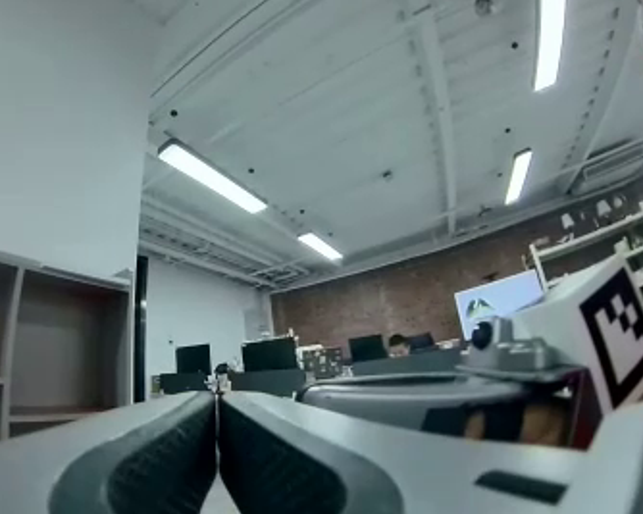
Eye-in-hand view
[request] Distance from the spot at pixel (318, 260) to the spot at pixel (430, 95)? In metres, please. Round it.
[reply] 3.2 meters
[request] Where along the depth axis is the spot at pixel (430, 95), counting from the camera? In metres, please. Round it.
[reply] 2.4 meters
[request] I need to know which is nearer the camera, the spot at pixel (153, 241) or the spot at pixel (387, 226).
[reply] the spot at pixel (153, 241)
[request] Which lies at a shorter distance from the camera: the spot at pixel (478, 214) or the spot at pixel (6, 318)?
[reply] the spot at pixel (6, 318)
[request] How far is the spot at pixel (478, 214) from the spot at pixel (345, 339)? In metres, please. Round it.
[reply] 3.0 meters
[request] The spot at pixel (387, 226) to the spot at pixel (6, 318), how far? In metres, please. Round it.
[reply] 4.7 meters
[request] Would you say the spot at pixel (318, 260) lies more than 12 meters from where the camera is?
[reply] no
